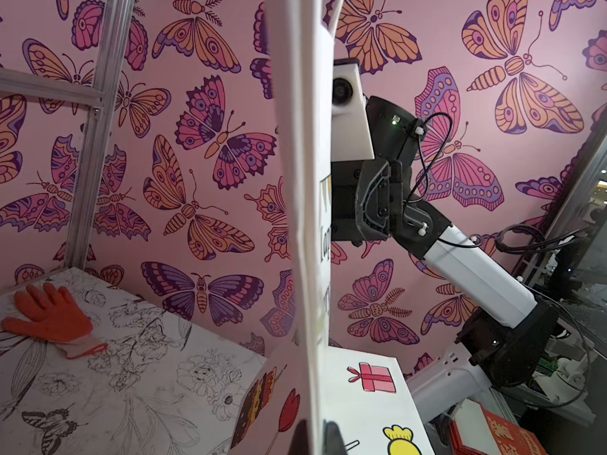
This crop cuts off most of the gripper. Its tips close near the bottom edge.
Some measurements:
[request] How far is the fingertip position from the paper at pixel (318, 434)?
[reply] Right now, the paper at pixel (318, 434) is 1.6 cm from the gripper tips.
